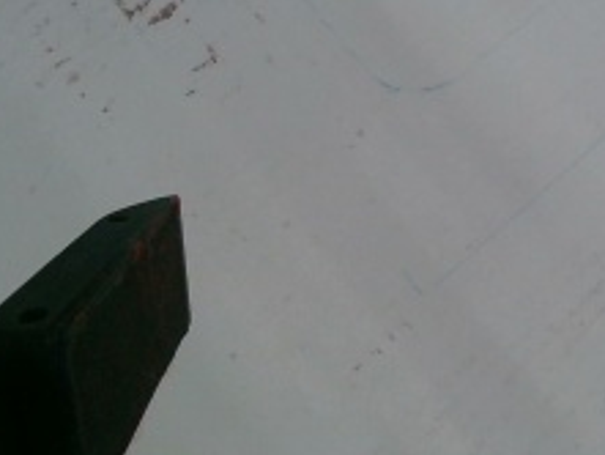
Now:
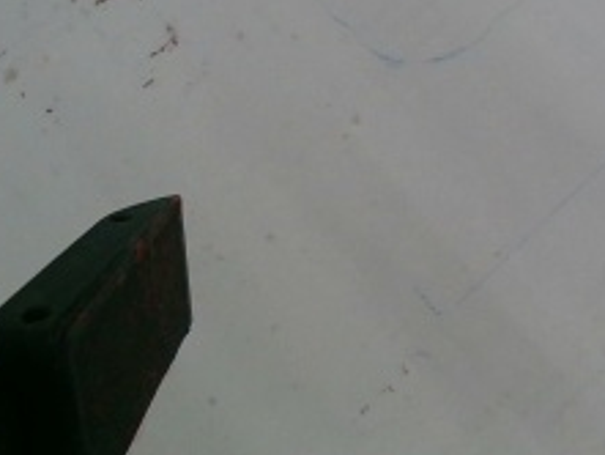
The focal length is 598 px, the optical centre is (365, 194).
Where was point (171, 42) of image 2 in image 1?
[211, 60]
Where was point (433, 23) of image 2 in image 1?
[426, 60]
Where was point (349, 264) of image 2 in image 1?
[350, 249]
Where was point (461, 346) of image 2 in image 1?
[437, 319]
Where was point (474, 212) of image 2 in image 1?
[452, 213]
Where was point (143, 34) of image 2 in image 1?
[188, 52]
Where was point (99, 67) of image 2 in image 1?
[149, 76]
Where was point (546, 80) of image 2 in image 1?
[512, 112]
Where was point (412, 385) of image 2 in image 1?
[396, 349]
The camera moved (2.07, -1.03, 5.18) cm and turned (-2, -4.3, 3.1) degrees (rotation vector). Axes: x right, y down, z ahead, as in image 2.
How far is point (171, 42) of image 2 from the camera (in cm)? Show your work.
Same point in image 1: (211, 60)
Lens distortion: small
Corrected for the turn = (211, 60) rotated by (2, 4.3, -3.1) degrees = (249, 48)
Parallax in x = 249 − 171 = 78 px
Pixels from centre = 249 − 365 = -116 px
Depth = (focal length × move right − pixels from centre × move ahead) / parallax = (598 × 2.07 − (-116) × 5.18) / 78 = (1237.86 − (-600.88)) / 78 = 1838.74 / 78 = 23.6 cm
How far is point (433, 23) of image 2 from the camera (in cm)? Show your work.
Same point in image 1: (426, 60)
Lens distortion: small
Corrected for the turn = (426, 60) rotated by (2, 4.3, -3.1) degrees = (464, 32)
Parallax in x = 464 − 433 = 31 px
Pixels from centre = 464 − 365 = 99 px
Depth = (focal length × move right − pixels from centre × move ahead) / parallax = (598 × 2.07 − 99 × 5.18) / 31 = (1237.86 − 512.82) / 31 = 725.04 / 31 = 23.4 cm
